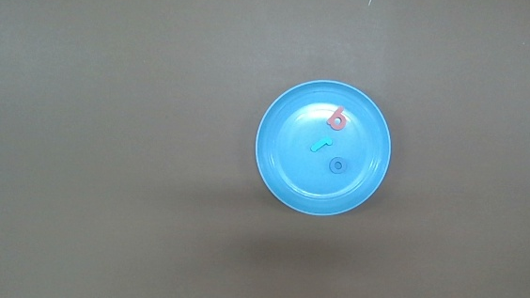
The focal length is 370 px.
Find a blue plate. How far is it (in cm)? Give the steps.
Pixel: (322, 149)
Opposite edges: (256, 147), (390, 147)
Apparent size = 390 - 256 = 134 px
True size ≈ 19.7 cm
Distance from the camera = focal length · true size / apparent size = 370 · 19.7 / 134 = 54.4 cm
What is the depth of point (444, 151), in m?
0.556
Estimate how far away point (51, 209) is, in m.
0.576
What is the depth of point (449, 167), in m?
0.560
